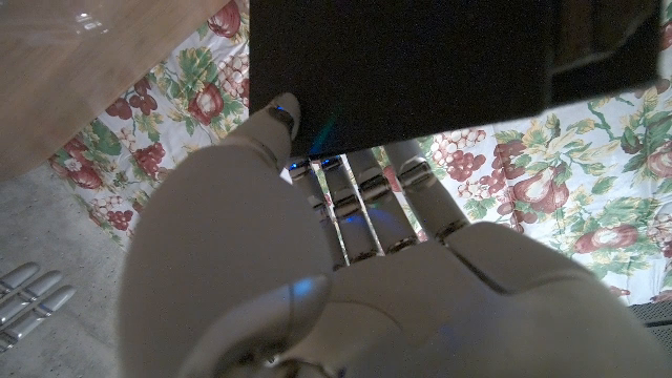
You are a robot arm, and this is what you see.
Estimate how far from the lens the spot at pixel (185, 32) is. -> 0.392 metres
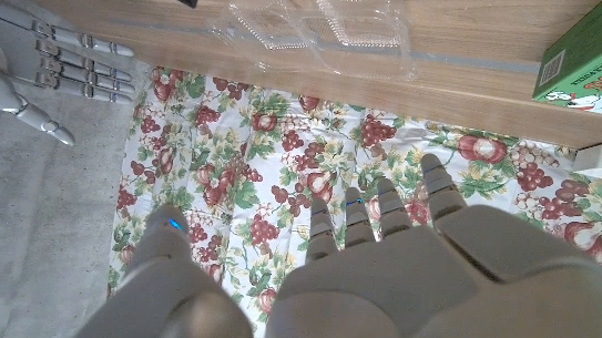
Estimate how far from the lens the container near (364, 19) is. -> 0.317 metres
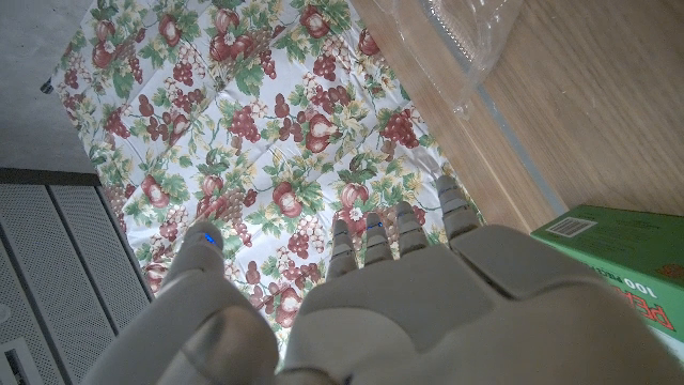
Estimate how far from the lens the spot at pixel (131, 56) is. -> 0.703 metres
